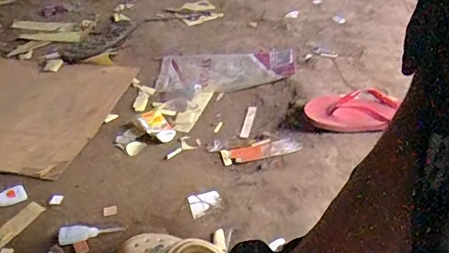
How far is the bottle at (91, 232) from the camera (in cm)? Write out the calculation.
Opposite edges: (57, 239), (125, 228)
True size ≈ 11.8 cm
Size in the image = √((125 − 57)² + (239 − 228)²) = 69 px
Focal length ≈ 460 px
Distance = focal length × true size / size in the image = 460 × 11.8 / 69 = 78.7 cm
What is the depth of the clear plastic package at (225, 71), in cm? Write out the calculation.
Opposite edges: (158, 75), (295, 68)
True size ≈ 37.2 cm
Size in the image = √((295 − 158)² + (75 − 68)²) = 137 px
Distance = focal length × true size / size in the image = 460 × 37.2 / 137 = 124.9 cm
